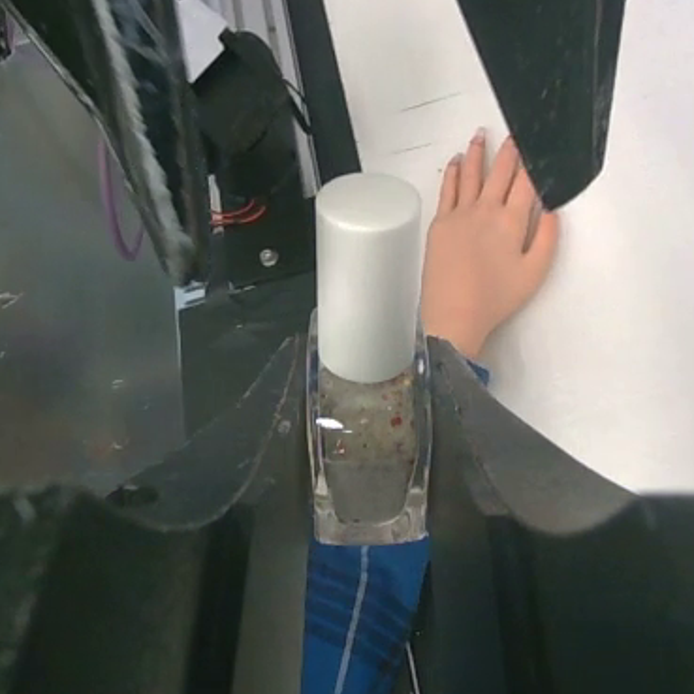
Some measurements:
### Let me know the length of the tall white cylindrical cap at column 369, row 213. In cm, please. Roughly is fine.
around 3 cm

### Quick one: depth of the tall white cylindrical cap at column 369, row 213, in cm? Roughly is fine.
About 10 cm from the camera.

